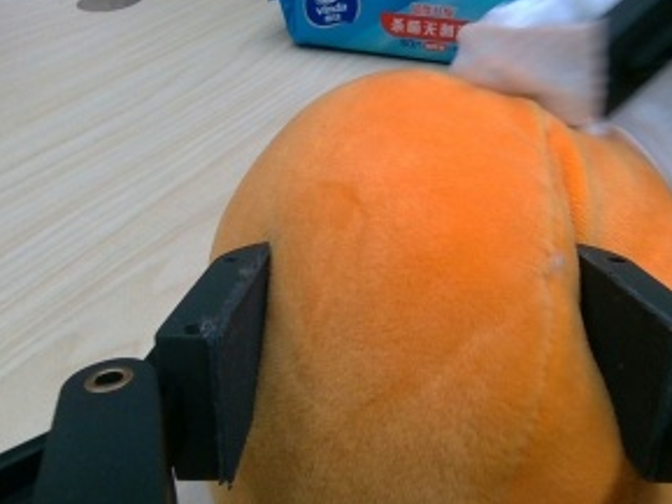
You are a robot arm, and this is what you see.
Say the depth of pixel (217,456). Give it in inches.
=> Approximately 2.8 inches.
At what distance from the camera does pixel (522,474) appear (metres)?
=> Estimated at 0.071 metres.
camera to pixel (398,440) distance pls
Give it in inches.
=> About 2.9 inches.
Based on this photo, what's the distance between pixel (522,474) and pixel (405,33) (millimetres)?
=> Close to 279 millimetres.
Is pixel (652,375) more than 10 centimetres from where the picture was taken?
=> nope
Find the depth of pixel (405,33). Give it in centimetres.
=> Pixel (405,33) sits about 29.7 centimetres away.
